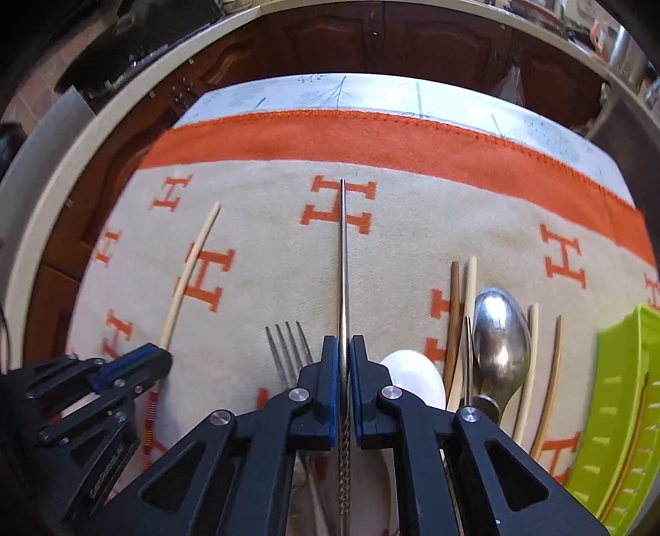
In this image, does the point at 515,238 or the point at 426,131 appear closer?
the point at 515,238

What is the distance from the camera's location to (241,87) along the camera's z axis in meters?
0.260

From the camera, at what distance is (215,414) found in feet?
0.213

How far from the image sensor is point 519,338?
107 mm

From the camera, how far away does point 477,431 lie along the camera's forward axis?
2.26 inches

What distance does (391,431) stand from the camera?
0.220 ft

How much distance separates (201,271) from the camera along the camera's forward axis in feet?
0.498

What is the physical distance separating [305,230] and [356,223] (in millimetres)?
31

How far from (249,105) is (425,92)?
199mm

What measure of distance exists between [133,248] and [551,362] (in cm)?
33.1

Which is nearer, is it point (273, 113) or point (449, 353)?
point (449, 353)

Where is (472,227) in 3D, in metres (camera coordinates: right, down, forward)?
(0.081, -0.035, 0.140)

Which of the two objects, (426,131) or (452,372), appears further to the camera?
(426,131)

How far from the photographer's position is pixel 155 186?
0.647 ft

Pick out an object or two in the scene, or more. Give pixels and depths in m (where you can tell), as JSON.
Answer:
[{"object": "white spoon", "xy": [413, 371], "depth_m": 0.116}, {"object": "fork", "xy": [289, 342], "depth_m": 0.130}, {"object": "metal spoon", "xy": [501, 330], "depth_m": 0.113}, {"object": "lime-green tray", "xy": [627, 392]}, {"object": "thin metal chopstick", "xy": [343, 255], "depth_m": 0.142}]

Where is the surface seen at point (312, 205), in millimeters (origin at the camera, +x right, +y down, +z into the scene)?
(-18, -50, 158)

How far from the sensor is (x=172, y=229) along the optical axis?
0.170 m

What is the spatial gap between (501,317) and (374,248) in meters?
0.082
